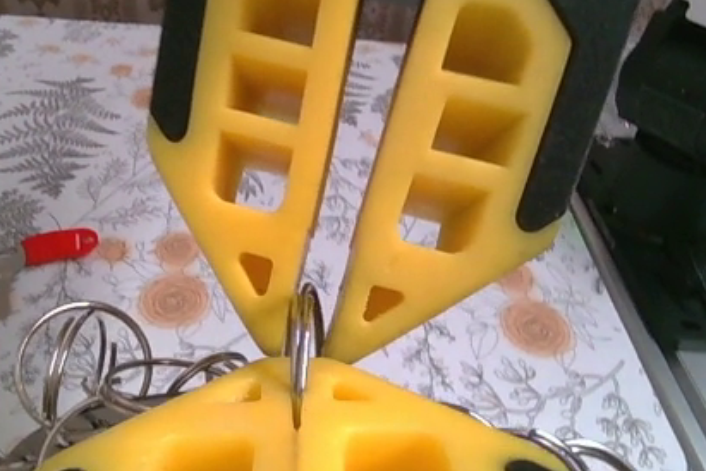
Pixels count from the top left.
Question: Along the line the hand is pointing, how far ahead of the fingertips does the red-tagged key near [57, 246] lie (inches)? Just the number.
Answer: 10.1

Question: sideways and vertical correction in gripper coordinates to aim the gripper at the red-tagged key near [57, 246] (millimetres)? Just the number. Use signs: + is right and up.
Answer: [-135, -153]

